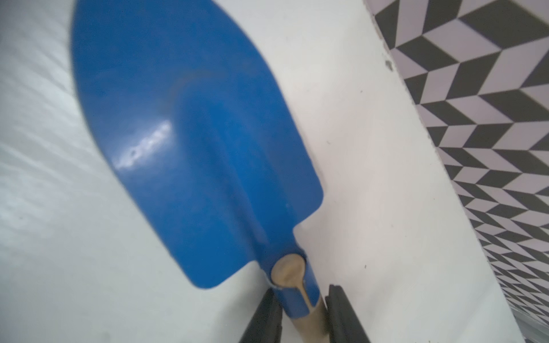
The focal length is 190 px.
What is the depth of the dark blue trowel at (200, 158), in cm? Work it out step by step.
Real size ≈ 6.6 cm
Edge pixels: (128, 192), (291, 117)
Apparent size = √((291 - 128)² + (192 - 117)²) = 179 px
Distance = focal length × real size / apparent size = 190 × 6.6 / 179 = 7.0 cm
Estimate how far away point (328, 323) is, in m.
0.081
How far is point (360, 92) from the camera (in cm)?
10.5
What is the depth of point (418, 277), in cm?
16.9
